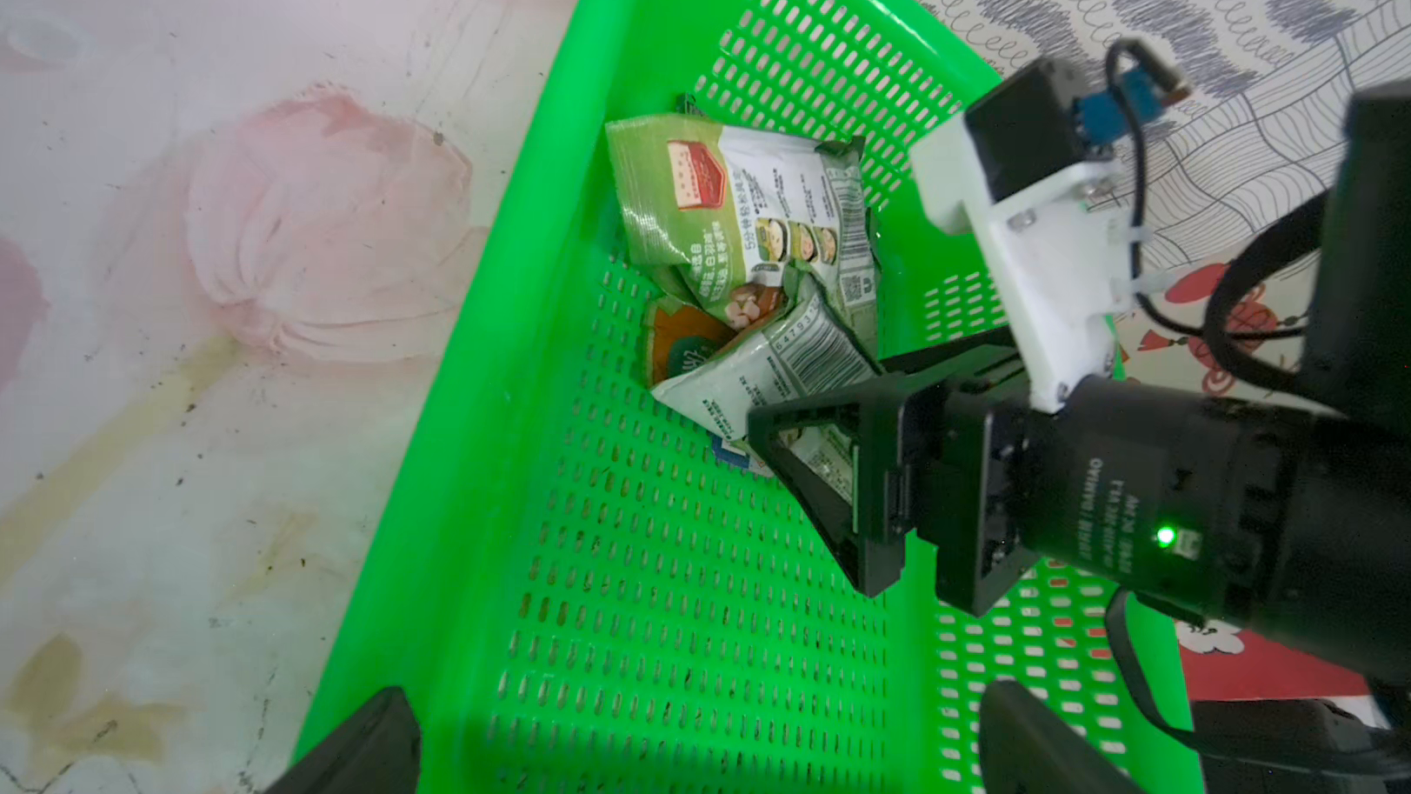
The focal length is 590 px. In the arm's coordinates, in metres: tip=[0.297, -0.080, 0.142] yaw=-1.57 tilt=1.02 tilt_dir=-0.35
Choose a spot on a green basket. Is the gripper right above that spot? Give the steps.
Green basket: at (701, 744)
Spot straight below the gripper: (519, 704)
Error right in the picture ≈ 0.067 m
Error up in the picture ≈ -0.013 m
Picture right, in the arm's axes = (cos(yaw), sin(yaw)) = (cos(-1.57), sin(-1.57)) = (0.001, -1.000)
Picture up, in the arm's axes = (-sin(yaw), cos(yaw)) = (1.000, 0.001)
Move = error right × picture right + error up × picture up = 0.067 × (0.001, -1.000) + (-0.013) × (1.000, 0.001) = (-0.013, -0.067) m
New position = tip + move = (0.297, -0.080) + (-0.013, -0.067) = (0.284, -0.147) m
Distance to move = √((-0.013)² + (-0.067)²) = 0.068 m
Lined up (within 0.02 m)? 0.068 ≥ 0.02, so no
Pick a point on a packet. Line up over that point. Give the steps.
Packet: at (741, 205)
Spot straight below the gripper: (519, 704)
Error right in the picture ≈ 0.048 m
Error up in the picture ≈ 0.163 m
Picture right, in the arm's axes = (cos(yaw), sin(yaw)) = (cos(-1.57), sin(-1.57)) = (0.001, -1.000)
Picture up, in the arm's axes = (-sin(yaw), cos(yaw)) = (1.000, 0.001)
Move = error right × picture right + error up × picture up = 0.048 × (0.001, -1.000) + 0.163 × (1.000, 0.001) = (0.163, -0.048) m
New position = tip + move = (0.297, -0.080) + (0.163, -0.048) = (0.460, -0.128) m
Distance to move = √(0.163² + (-0.048)²) = 0.170 m
Lined up to begin with (within 0.02 m)? 0.170 ≥ 0.02, so no
